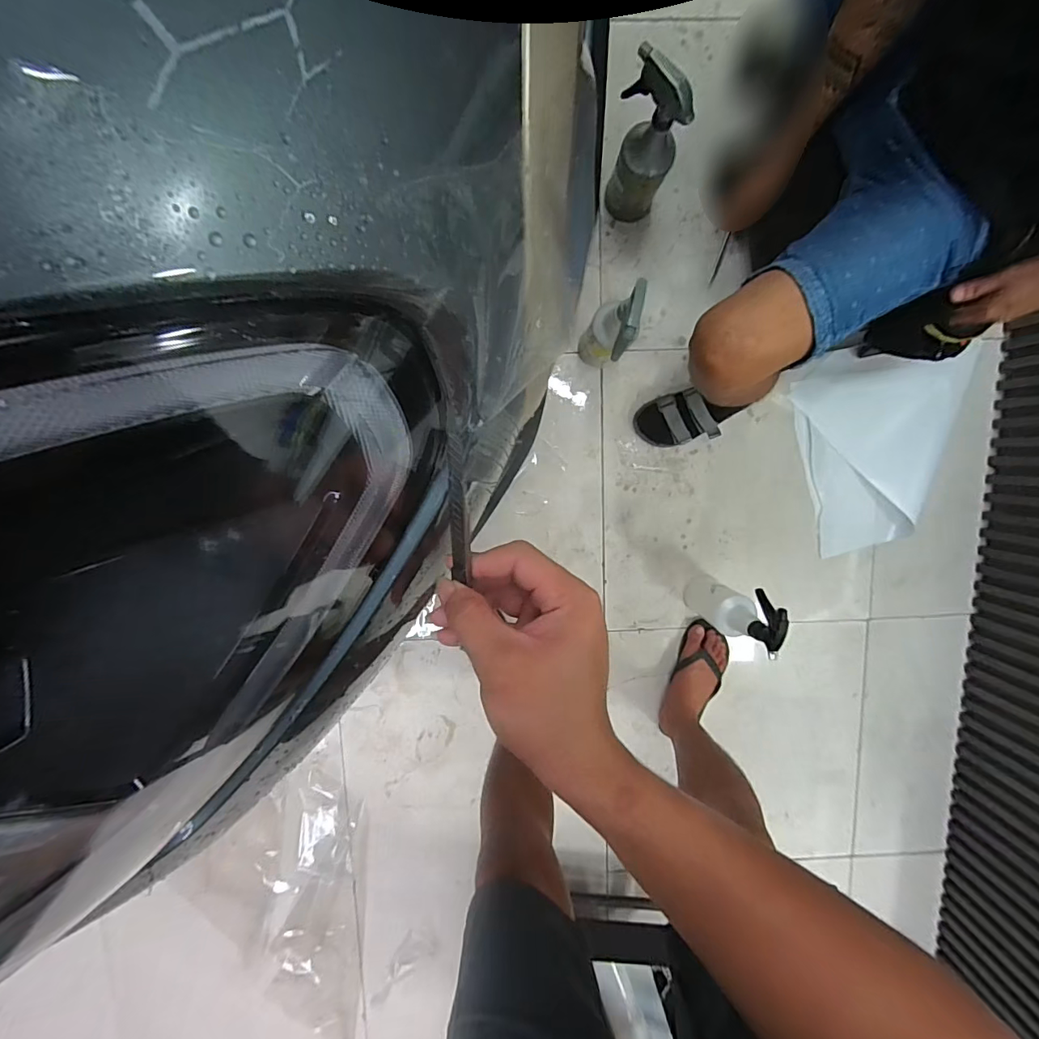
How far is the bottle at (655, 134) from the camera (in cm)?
78.2
